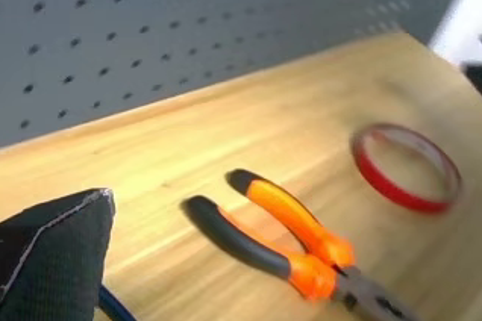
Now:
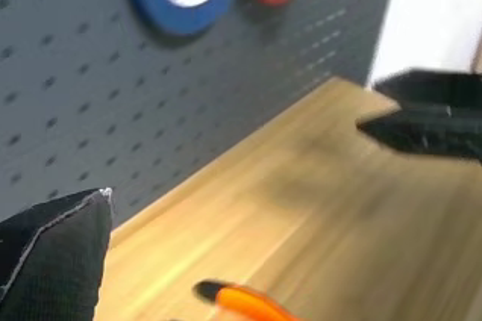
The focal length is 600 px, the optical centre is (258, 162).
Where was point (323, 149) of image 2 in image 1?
[378, 90]
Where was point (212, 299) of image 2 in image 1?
[243, 190]
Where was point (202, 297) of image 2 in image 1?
[233, 186]
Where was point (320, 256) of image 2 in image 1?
[357, 183]
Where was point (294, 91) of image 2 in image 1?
[361, 28]
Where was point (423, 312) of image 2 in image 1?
[450, 261]
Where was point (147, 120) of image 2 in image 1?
out of view
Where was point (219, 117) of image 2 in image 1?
[286, 23]
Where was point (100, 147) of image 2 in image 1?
[169, 4]
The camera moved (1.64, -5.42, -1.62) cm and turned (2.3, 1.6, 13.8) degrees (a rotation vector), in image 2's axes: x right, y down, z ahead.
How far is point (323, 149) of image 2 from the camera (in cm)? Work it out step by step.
Same point in image 1: (378, 90)
Lens distortion: small
With the camera's turn undone = (378, 90) rotated by (-2.3, -1.6, -13.8) degrees = (343, 90)
Disparity in y = 90 − 149 = -59 px
Pixels from centre = 90 − 162 = -72 px
Depth = (focal length × move down − pixels from centre × move ahead) ÷ disparity = (600 × (-5.42) − (-72) × (-1.62)) ÷ (-59) = (-3252 − 116.64) ÷ (-59) = -3368.64 ÷ (-59) = 57.1 cm
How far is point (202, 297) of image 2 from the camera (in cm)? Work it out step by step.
Same point in image 1: (233, 186)
Lens distortion: small
With the camera's turn undone = (233, 186) rotated by (-2.3, -1.6, -13.8) degrees = (226, 217)
Disparity in y = 217 − 297 = -80 px
Pixels from centre = 217 − 162 = 55 px
Depth = (focal length × move down − pixels from centre × move ahead) ÷ disparity = (600 × (-5.42) − 55 × (-1.62)) ÷ (-80) = (-3252 − (-89.1)) ÷ (-80) = -3162.9 ÷ (-80) = 39.5 cm
